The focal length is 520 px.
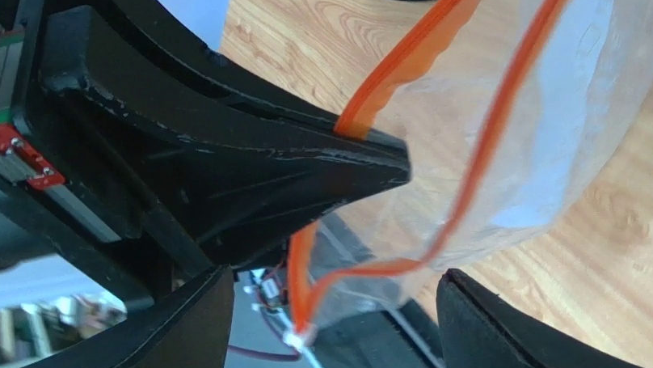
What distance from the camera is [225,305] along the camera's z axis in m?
0.135

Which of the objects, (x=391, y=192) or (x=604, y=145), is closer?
(x=391, y=192)

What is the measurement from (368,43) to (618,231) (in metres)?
0.268

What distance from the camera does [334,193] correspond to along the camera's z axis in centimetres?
18.9

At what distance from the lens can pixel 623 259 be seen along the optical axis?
1.014 ft

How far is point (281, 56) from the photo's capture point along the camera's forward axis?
1.928ft

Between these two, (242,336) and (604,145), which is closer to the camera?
(604,145)

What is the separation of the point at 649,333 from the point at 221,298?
0.924 feet

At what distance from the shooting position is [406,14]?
43.9cm

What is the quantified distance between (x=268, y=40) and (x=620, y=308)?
45.3cm

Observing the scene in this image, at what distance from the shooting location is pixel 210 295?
120mm

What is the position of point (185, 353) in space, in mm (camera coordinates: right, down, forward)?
(-27, 33, 100)

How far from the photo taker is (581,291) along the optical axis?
331mm

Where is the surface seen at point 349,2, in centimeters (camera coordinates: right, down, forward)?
(2.2, -16.8, 49.3)

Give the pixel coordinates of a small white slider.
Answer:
(294,338)

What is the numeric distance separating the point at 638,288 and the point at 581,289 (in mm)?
35

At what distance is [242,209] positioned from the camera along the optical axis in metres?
0.174

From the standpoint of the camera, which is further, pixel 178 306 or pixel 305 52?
pixel 305 52
